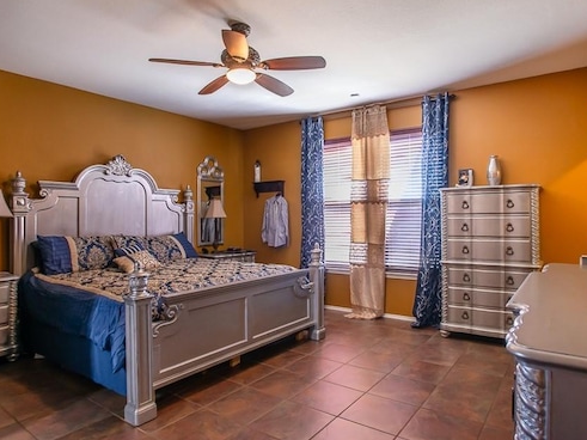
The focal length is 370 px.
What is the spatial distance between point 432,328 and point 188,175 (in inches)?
146

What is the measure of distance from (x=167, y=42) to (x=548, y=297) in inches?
121

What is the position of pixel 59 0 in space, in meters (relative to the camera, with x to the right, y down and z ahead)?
(-1.49, -1.40, 2.47)

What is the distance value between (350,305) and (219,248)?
7.02 ft

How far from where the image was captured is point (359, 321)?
4504 millimetres

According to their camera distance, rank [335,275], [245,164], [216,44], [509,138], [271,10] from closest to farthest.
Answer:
[271,10] < [216,44] < [509,138] < [335,275] < [245,164]

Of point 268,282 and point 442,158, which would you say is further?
point 442,158

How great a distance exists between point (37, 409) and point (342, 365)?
85.1 inches

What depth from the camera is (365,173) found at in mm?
4688

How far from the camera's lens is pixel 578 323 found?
0.97 metres

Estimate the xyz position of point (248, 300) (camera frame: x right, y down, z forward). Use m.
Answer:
(-0.37, 0.67, 3.16)

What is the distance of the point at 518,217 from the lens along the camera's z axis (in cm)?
347

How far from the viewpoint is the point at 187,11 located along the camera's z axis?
8.38 feet

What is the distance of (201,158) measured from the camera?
5447 mm

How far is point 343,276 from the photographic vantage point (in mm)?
5051

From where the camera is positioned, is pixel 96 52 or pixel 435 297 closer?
pixel 96 52

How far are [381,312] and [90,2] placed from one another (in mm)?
4100

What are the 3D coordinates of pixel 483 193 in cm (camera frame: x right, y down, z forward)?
(190, -27, 363)

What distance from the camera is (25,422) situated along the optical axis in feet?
7.79

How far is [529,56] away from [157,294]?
360 centimetres

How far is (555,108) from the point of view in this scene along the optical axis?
3.52 metres

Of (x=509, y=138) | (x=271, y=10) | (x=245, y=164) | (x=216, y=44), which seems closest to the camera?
(x=271, y=10)

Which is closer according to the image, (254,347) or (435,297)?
(254,347)
